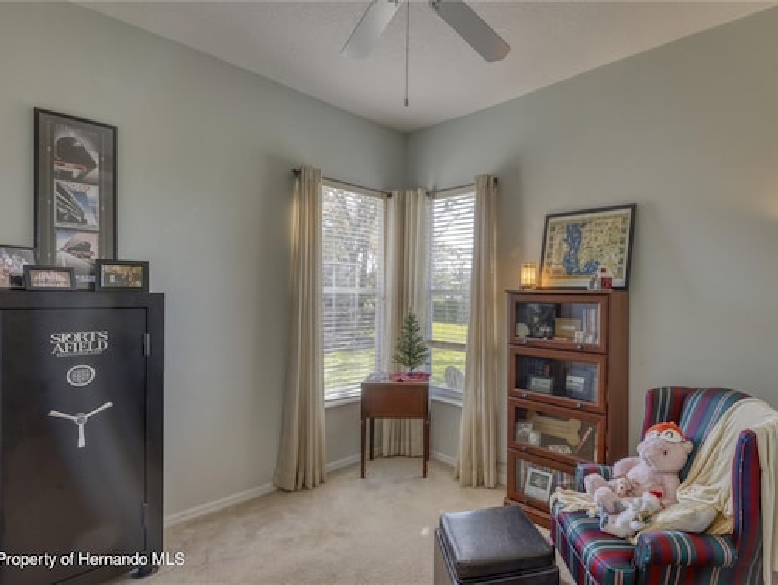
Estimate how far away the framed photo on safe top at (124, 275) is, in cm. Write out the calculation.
Opposite edges: (94, 274), (149, 276)
Physical size ~ 28.1 cm
Size in pixels = sqrt((149 - 94)**2 + (276 - 274)**2) = 55 px
Focal length ~ 430 px
Depth = focal length * physical size / size in pixels = 430 * 28.1 / 55 = 219.7 cm
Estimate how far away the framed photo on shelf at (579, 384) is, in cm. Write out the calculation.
Opposite edges: (580, 362), (580, 400)
Physical size ~ 23.9 cm
Size in pixels = 400 - 362 = 38 px
Depth = focal length * physical size / size in pixels = 430 * 23.9 / 38 = 270.4 cm
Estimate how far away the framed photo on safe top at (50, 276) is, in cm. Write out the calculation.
Opposite edges: (23, 277), (75, 277)
Physical size ~ 24.0 cm
Size in pixels = 75 - 23 = 52 px
Depth = focal length * physical size / size in pixels = 430 * 24.0 / 52 = 198.5 cm
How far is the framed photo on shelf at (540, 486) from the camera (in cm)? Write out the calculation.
Opposite edges: (524, 480), (553, 489)
Physical size ~ 19.3 cm
Size in pixels = sqrt((553 - 524)**2 + (489 - 480)**2) = 30 px
Depth = focal length * physical size / size in pixels = 430 * 19.3 / 30 = 276.6 cm
